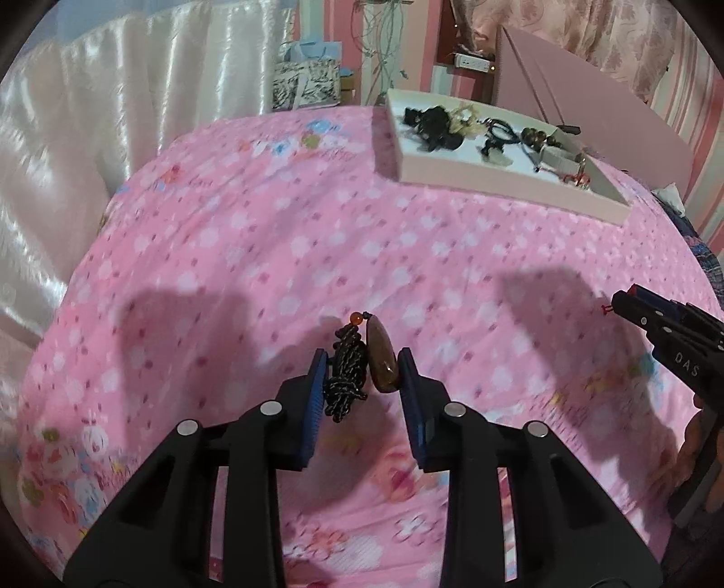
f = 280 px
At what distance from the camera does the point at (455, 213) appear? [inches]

8.9 in.

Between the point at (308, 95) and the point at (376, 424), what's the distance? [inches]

29.8 in.

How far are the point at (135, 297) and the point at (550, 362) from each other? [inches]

11.3 in.

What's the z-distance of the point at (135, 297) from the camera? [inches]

6.0 in.

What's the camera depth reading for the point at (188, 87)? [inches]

12.4 in.

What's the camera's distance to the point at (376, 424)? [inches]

5.0 in.

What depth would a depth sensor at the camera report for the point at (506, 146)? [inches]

12.8 in.

